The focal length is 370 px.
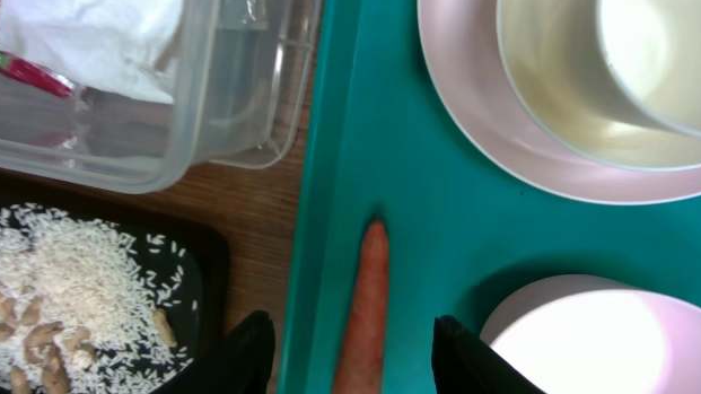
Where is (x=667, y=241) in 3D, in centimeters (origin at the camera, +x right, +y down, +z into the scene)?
(16.1, 2.2, 18.2)

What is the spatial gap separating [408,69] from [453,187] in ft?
0.220

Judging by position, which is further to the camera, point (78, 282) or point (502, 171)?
point (78, 282)

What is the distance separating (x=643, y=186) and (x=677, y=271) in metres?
0.058

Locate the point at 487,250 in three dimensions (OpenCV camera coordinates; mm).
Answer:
(75, 29, 200)

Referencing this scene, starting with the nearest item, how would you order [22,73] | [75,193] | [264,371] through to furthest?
[264,371] < [22,73] < [75,193]

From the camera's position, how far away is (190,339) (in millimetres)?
243

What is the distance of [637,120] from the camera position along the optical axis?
0.339 ft

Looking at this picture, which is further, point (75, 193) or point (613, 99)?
point (75, 193)

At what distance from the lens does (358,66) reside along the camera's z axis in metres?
0.195

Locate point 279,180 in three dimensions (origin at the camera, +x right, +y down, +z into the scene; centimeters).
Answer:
(-4.2, -1.0, 21.7)

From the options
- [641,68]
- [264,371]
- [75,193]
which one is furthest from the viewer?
[75,193]

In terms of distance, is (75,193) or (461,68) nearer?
(461,68)

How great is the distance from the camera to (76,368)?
0.861 feet

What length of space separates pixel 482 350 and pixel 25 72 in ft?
0.862

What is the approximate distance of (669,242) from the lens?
0.597 feet

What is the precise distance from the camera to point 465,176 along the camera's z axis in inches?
7.69

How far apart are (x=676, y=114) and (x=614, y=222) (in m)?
0.057

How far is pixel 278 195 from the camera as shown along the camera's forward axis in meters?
0.219

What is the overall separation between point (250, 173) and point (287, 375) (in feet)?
0.407

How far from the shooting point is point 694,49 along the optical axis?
16.1 cm

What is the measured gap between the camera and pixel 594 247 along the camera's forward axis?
18.9cm

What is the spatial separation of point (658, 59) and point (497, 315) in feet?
0.469
